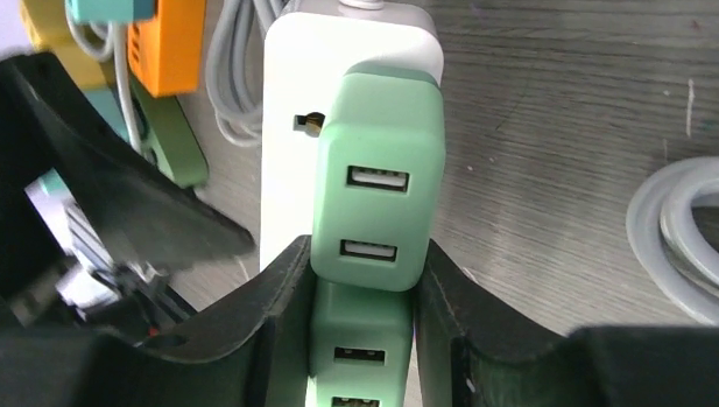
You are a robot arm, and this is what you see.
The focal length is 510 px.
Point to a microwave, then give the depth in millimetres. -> not in the image
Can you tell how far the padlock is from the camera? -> not in view
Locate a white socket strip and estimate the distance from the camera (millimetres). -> (298, 133), 145 millimetres
